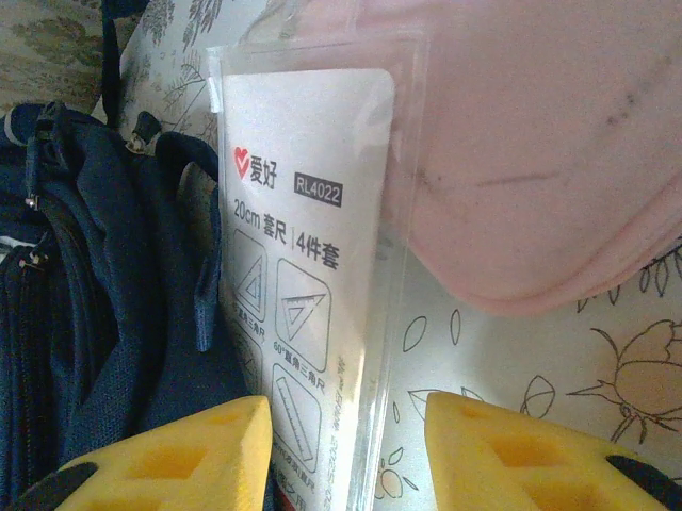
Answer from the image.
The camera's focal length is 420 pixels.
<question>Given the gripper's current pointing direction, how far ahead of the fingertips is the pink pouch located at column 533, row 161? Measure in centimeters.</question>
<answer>Around 1.9 centimeters</answer>
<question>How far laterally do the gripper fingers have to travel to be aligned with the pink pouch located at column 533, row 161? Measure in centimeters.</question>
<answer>3.9 centimeters right</answer>
